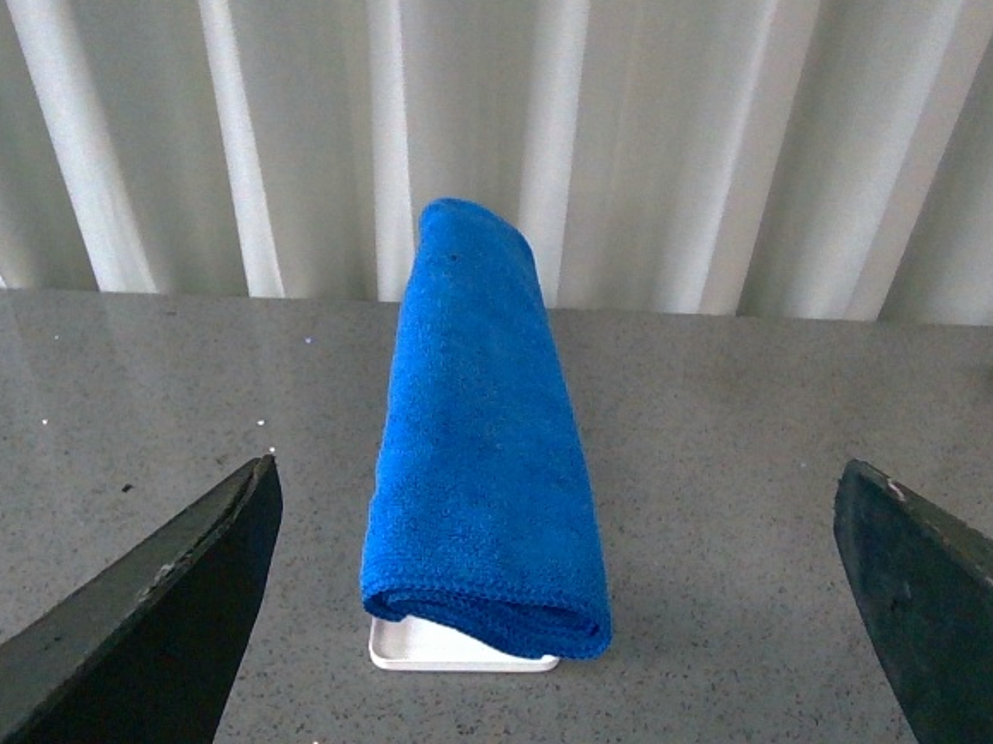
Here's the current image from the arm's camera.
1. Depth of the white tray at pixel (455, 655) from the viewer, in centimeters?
37.6
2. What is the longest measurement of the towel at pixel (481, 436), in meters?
0.307
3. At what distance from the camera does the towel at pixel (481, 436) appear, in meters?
0.331
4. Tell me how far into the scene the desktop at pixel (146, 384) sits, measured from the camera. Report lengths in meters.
0.585
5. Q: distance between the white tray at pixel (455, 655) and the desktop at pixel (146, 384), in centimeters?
37.2
